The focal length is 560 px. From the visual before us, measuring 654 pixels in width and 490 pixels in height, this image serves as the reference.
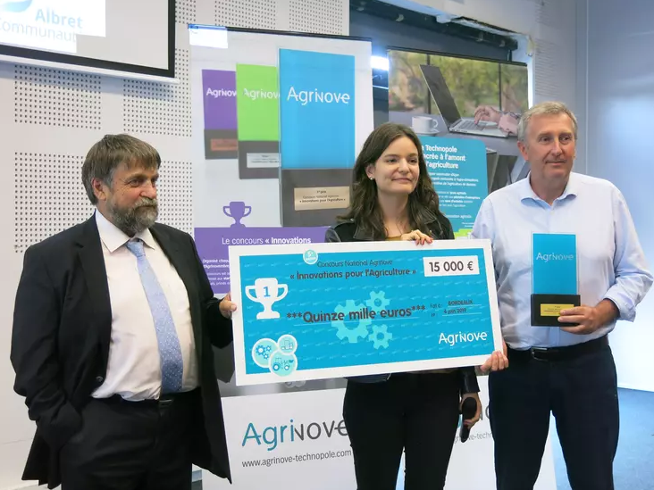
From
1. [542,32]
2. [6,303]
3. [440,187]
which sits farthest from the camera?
[542,32]

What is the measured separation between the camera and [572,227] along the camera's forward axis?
2061 mm

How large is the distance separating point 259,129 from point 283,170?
0.84ft

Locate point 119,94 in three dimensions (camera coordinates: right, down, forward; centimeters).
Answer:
(-113, -82, 306)

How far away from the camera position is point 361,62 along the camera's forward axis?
3240mm

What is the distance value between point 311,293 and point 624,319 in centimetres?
115

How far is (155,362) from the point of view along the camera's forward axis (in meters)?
1.68

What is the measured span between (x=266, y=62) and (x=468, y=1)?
2.52 meters

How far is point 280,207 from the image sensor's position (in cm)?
313

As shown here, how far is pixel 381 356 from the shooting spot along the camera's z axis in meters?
1.85

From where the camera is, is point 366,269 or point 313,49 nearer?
point 366,269

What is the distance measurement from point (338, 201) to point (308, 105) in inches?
21.8

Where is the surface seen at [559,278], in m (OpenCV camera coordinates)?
(0.83, 0.12, 1.99)

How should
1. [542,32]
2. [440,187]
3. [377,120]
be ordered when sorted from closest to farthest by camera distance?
[440,187], [377,120], [542,32]

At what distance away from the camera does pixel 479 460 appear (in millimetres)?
3232

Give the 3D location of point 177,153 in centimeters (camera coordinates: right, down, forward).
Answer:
(-88, -54, 330)

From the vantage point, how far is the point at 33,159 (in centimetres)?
283

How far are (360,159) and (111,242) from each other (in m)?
0.89

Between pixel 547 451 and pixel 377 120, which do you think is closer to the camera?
pixel 547 451

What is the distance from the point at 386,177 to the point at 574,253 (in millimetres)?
736

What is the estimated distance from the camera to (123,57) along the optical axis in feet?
9.79

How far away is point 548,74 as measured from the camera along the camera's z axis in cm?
553

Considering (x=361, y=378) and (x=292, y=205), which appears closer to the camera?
(x=361, y=378)
